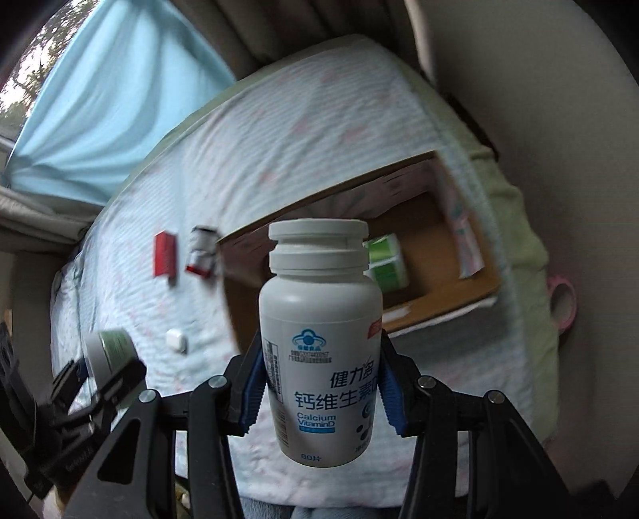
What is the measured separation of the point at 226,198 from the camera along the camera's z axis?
1.497 ft

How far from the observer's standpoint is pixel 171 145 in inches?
22.15

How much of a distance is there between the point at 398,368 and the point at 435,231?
273 millimetres

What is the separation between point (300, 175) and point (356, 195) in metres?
0.161

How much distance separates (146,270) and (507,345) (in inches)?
30.52

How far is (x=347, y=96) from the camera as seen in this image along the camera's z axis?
0.390 m

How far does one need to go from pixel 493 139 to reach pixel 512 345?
0.489 metres

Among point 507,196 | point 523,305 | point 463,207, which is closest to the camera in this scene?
point 463,207

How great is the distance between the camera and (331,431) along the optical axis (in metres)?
0.081

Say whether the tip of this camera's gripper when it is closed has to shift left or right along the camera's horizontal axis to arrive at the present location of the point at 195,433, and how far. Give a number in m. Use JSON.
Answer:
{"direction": "left", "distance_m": 0.035}

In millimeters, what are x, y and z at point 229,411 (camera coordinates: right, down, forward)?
(-29, 45, 66)

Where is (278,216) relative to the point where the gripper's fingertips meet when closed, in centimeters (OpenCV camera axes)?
(-5.3, -10.7, 16.7)

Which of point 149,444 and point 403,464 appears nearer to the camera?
point 149,444

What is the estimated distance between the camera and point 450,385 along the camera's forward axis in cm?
27.4

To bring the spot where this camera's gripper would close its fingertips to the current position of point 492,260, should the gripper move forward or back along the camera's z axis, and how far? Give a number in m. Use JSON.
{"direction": "forward", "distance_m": 0.071}

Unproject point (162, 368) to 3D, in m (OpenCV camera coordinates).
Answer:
(-0.381, 0.231, 0.473)

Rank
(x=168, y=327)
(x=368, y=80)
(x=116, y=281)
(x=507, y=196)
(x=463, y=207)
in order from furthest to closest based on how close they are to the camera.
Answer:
(x=116, y=281), (x=168, y=327), (x=368, y=80), (x=507, y=196), (x=463, y=207)

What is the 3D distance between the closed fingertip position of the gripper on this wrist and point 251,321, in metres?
0.227

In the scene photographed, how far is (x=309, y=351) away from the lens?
0.078m

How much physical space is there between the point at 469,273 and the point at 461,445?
9.82 inches

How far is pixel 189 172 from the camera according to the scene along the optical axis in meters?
0.518

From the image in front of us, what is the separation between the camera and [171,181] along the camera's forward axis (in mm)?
541

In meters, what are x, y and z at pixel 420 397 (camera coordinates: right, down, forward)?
(0.034, 0.042, 0.071)

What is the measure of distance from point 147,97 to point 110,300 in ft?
2.534

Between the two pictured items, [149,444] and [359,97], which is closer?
[149,444]

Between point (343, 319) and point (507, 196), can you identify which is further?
point (507, 196)

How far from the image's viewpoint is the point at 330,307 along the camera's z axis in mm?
78
